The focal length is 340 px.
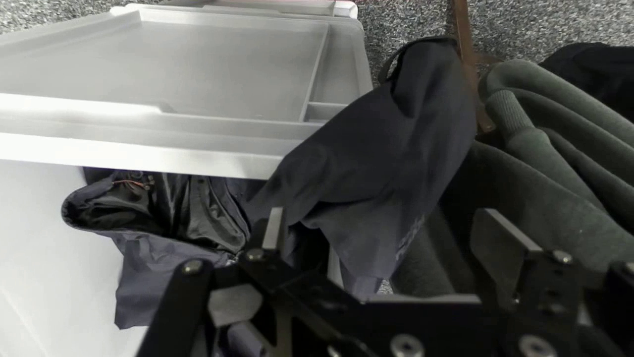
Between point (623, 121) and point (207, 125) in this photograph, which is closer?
point (207, 125)

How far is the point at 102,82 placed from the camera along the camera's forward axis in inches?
10.78

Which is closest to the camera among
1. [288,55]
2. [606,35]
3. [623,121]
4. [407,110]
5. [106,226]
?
[407,110]

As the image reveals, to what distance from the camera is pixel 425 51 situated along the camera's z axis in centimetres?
22.7

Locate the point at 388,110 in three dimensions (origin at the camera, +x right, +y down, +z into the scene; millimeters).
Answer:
(40, -35, 176)

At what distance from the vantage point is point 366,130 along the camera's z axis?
0.17 meters

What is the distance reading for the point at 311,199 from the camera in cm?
16.7

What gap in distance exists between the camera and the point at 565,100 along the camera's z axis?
0.34 m

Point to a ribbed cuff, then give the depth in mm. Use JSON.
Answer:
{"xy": [510, 111], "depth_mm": 321}

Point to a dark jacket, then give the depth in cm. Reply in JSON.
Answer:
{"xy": [387, 144], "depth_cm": 16.6}

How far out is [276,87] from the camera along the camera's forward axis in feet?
0.92

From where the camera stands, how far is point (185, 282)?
0.331 ft

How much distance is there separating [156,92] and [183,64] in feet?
0.26

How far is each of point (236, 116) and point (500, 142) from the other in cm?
25.2

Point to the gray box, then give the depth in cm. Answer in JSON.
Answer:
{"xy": [149, 156], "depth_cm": 16.6}

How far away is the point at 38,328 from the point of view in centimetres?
42.7

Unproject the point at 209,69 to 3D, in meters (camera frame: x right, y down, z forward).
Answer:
(-0.096, -0.101, 0.316)

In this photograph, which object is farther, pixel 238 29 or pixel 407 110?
pixel 238 29

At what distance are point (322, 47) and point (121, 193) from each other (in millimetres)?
311

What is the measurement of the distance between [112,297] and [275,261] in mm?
592
